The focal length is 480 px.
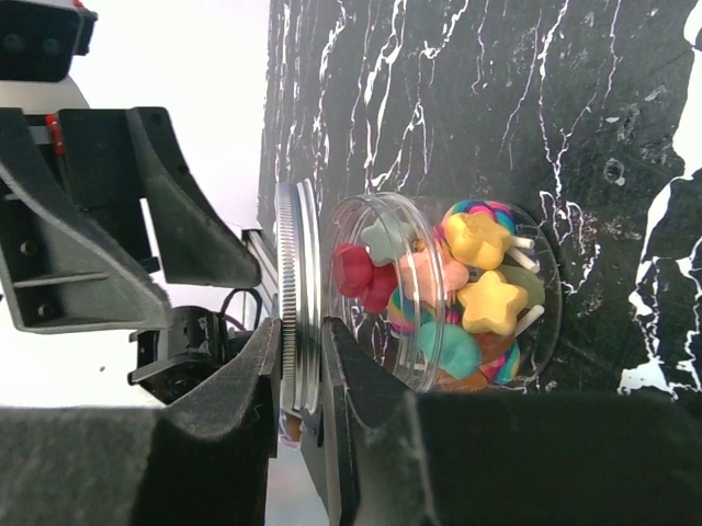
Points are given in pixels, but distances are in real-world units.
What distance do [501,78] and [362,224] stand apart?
0.269 ft

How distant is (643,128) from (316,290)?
0.105 metres

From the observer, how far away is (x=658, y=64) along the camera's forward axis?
0.140 m

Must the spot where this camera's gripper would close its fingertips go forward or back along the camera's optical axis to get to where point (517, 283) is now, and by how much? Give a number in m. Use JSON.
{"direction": "forward", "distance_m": 0.020}

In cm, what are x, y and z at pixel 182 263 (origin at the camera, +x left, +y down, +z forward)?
(9.2, 0.0, 25.2)

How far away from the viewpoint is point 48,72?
0.227m

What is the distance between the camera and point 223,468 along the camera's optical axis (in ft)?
0.152

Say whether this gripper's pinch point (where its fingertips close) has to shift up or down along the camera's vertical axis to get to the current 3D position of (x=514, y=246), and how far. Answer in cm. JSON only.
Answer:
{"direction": "up", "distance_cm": 2.7}

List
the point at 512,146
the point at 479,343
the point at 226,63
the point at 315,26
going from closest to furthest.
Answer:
the point at 479,343, the point at 512,146, the point at 315,26, the point at 226,63

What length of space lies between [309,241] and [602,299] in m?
0.094

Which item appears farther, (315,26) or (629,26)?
(315,26)

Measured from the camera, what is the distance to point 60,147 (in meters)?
0.223

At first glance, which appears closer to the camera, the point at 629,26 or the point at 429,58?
the point at 629,26

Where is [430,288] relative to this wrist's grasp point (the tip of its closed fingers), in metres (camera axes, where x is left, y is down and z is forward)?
(-0.042, -0.012, 0.018)

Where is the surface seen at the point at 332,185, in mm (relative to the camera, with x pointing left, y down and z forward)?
(15, -62, 385)

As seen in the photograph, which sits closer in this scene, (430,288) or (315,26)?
(430,288)

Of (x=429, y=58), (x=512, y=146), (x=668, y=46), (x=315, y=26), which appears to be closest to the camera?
(x=668, y=46)

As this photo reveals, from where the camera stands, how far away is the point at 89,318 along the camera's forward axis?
0.200m

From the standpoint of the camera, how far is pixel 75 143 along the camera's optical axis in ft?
0.749

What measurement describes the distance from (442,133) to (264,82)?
48.5 cm

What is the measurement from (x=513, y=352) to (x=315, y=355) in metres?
0.081

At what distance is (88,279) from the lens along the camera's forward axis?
7.70 inches

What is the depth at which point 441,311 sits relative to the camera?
0.166m

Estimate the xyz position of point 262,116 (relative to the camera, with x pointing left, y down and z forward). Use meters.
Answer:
(0.126, -0.208, 0.669)

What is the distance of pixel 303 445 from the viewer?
46.9 centimetres

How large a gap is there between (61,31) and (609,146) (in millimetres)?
243

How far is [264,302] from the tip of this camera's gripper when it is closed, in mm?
423
